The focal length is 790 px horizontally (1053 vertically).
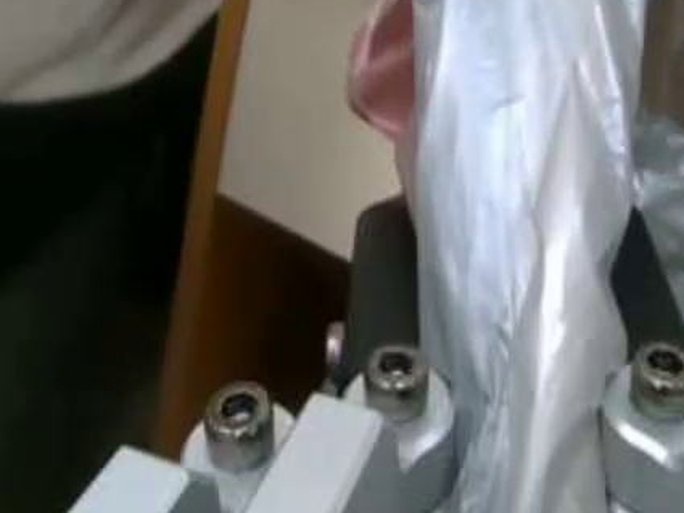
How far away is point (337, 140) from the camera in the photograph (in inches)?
14.63

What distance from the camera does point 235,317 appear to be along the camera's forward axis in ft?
1.609

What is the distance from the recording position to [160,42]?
0.364 metres

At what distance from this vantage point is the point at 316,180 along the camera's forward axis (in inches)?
15.06
